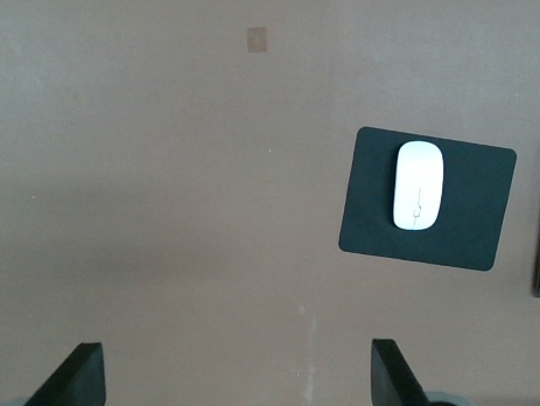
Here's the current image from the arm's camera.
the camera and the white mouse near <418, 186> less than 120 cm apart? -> yes
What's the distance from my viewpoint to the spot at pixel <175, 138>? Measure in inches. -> 22.2 in
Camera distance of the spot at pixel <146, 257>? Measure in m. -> 0.591 m
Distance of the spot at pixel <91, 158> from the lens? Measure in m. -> 0.568 m
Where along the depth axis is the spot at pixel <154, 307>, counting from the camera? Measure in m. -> 0.604 m
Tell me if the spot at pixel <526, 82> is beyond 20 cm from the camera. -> yes
